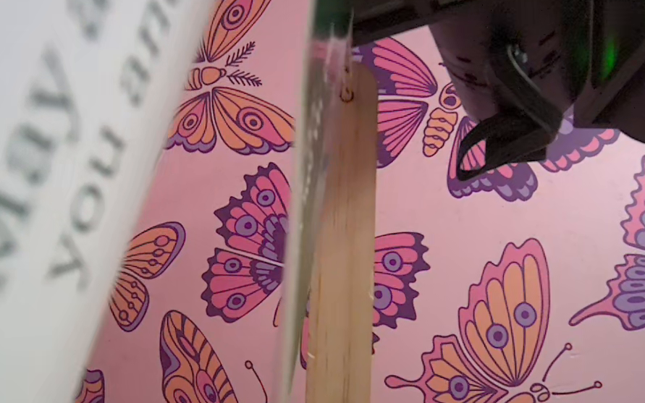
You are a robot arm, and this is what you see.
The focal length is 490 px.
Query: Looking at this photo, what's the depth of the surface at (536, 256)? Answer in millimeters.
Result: 499
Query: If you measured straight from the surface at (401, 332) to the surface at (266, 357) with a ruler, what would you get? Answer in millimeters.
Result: 139
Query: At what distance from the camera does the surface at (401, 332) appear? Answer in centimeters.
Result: 49
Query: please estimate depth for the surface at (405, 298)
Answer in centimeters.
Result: 50
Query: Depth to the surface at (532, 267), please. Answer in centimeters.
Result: 50
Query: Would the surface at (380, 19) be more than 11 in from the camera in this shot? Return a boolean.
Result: False
